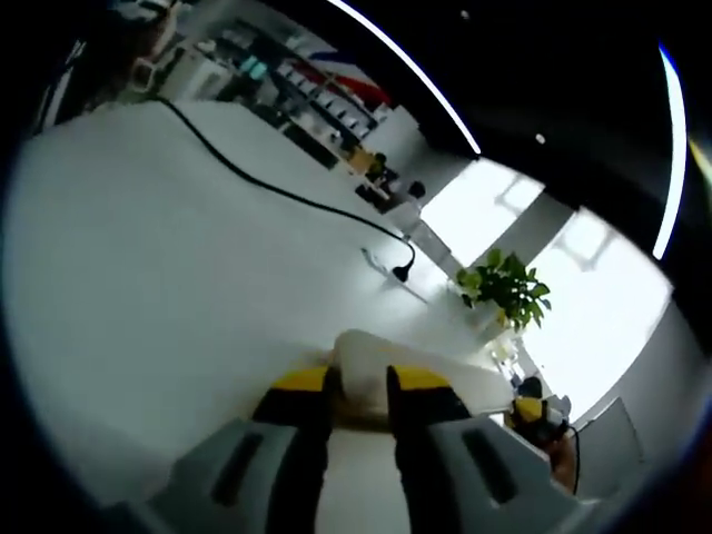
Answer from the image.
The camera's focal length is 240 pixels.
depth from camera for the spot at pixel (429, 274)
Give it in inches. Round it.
33 inches

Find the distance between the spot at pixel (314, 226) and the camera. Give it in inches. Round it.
12 inches

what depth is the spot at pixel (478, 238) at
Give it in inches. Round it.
119 inches

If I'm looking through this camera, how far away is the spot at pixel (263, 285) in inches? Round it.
6 inches

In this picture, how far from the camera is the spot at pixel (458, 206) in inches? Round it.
143 inches

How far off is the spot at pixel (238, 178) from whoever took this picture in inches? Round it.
9 inches

